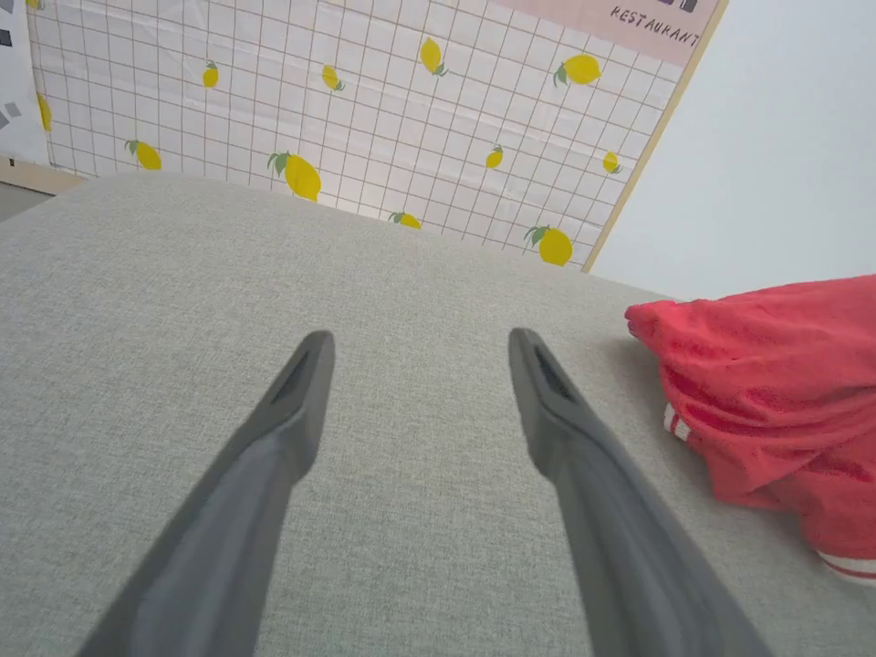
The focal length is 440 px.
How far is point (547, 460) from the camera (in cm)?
8.1
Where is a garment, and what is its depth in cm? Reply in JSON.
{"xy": [825, 380], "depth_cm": 22.3}
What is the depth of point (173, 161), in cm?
93.8
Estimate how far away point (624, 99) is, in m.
0.831
